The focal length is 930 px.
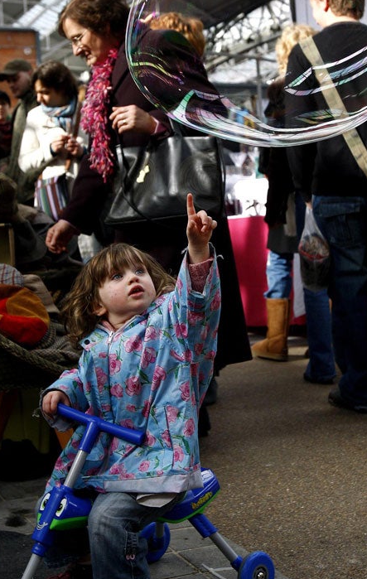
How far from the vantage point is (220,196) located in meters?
3.52

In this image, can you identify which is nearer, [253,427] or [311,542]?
[311,542]

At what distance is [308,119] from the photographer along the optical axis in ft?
9.25

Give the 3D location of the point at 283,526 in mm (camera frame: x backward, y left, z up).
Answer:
(-3052, -325, -767)

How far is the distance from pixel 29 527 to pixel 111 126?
156cm

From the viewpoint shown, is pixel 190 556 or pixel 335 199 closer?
pixel 190 556

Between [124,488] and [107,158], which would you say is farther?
[107,158]

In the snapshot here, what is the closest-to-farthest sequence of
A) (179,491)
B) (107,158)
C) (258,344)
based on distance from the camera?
1. (179,491)
2. (107,158)
3. (258,344)

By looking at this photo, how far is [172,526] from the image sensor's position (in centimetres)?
316

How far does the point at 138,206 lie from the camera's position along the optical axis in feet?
11.5

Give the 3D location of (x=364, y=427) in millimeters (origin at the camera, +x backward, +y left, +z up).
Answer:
(-4190, -808, -618)

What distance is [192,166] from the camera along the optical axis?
348cm

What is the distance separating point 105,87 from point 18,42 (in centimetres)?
610

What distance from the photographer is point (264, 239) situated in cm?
702

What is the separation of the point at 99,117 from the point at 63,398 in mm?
1594

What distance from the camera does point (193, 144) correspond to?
3.47 metres

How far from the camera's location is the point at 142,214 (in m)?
3.50

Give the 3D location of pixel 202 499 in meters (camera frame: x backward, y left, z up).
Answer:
(-2.42, -0.05, -0.54)

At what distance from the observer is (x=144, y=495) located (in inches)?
90.9

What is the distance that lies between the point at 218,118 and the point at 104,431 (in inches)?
40.2

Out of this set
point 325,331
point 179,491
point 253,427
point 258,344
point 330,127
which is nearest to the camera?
point 179,491

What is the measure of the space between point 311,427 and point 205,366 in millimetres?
1911

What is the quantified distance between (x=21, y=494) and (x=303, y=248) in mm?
1752
